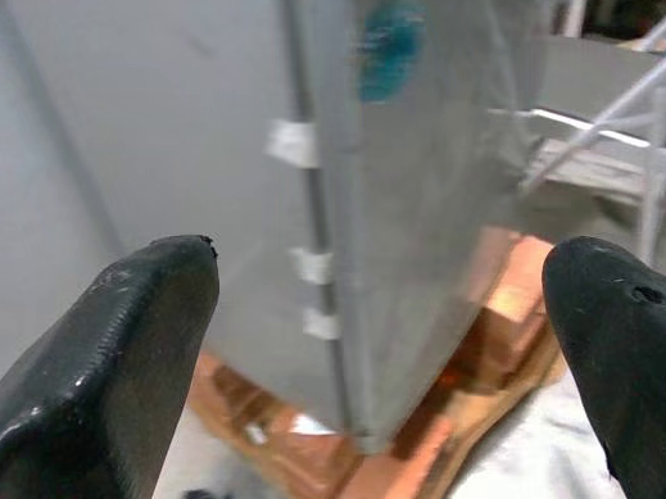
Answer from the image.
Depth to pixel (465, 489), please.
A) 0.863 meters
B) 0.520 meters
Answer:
A
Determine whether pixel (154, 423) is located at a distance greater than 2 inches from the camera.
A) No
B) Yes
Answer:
B
